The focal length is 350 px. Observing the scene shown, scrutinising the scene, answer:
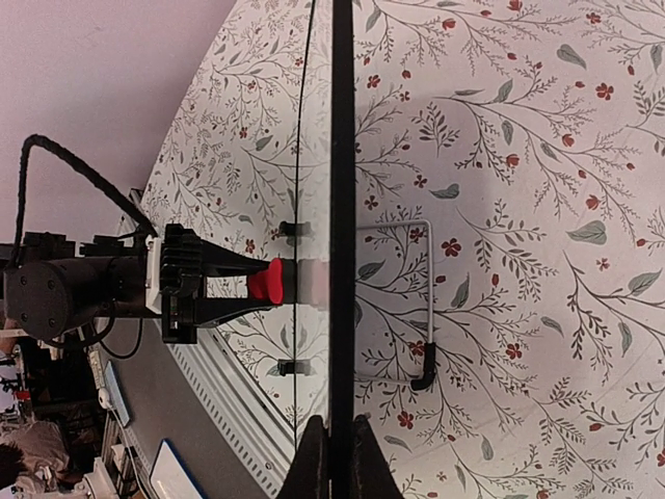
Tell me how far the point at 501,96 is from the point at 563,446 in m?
0.311

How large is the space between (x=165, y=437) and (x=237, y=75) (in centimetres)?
66.0

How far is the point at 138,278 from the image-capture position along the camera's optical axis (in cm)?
27.0

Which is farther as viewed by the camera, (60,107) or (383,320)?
(60,107)

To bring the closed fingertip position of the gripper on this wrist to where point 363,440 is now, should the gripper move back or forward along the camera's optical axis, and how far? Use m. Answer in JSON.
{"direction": "back", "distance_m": 0.017}

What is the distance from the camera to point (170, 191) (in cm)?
57.8

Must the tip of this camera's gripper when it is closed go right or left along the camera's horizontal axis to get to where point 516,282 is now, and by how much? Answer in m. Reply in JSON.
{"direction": "right", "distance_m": 0.148}

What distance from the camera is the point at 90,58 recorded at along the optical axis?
470mm

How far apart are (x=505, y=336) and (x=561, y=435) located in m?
0.103

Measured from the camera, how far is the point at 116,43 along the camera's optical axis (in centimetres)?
48.2

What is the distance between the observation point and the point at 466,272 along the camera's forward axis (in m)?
0.289

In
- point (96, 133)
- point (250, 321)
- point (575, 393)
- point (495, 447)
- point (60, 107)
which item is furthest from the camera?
point (96, 133)

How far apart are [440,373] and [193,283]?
0.724 ft

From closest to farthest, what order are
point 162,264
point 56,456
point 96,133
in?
point 162,264, point 96,133, point 56,456

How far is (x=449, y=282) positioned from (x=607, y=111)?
8.14 inches

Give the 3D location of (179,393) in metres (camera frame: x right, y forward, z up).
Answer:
(-0.266, 0.533, -0.249)

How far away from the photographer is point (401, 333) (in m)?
0.319

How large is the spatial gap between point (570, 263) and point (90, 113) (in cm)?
77.2

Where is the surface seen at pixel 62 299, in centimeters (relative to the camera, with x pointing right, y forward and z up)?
(-19.0, 19.6, -3.7)

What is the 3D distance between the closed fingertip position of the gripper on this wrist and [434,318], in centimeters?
22.6

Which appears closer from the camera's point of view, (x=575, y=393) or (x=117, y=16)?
(x=575, y=393)

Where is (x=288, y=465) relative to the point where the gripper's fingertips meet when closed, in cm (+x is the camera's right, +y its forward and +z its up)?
(-5.9, 29.2, -22.1)

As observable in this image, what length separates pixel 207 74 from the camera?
55.2cm

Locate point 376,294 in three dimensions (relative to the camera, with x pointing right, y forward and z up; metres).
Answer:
(0.040, 0.337, -0.045)

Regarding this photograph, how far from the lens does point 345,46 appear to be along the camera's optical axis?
0.279 ft

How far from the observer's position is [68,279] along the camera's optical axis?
0.205m

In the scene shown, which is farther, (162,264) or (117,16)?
(117,16)
